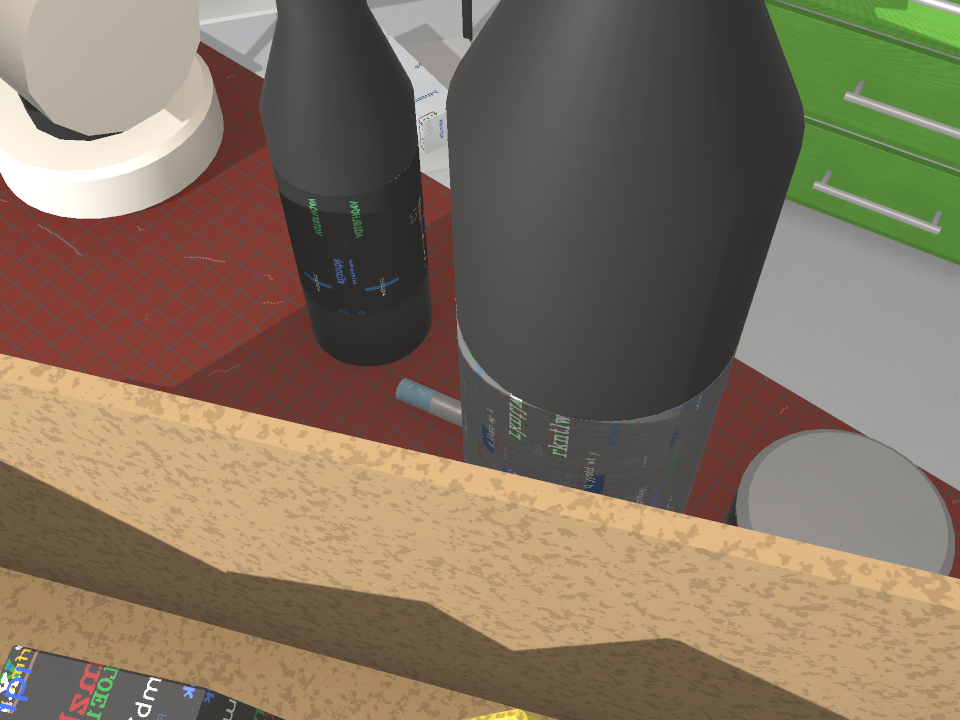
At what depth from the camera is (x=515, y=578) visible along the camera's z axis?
298mm

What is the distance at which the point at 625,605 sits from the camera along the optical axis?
0.293m

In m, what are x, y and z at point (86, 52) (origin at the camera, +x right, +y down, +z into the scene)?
(-0.183, -0.143, 0.479)

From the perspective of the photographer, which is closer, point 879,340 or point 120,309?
point 120,309

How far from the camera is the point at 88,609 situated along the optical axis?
42.2 cm

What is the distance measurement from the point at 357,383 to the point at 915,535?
9.86 inches

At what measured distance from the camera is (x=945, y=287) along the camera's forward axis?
1.366 meters

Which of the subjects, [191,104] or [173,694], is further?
[191,104]

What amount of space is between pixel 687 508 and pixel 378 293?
0.164m

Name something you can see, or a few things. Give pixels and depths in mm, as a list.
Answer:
- battery [430,401]: 471 mm

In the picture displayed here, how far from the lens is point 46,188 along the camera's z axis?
53.2 centimetres

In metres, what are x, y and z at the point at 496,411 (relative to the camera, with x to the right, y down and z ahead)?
(0.005, 0.016, 0.313)

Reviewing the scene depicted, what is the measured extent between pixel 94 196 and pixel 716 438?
337 millimetres

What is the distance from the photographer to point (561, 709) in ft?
1.256

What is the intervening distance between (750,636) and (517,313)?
11.2 cm

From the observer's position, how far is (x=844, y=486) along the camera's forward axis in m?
0.414

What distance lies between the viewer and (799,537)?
401mm

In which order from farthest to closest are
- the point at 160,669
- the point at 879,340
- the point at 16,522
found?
the point at 879,340 → the point at 160,669 → the point at 16,522
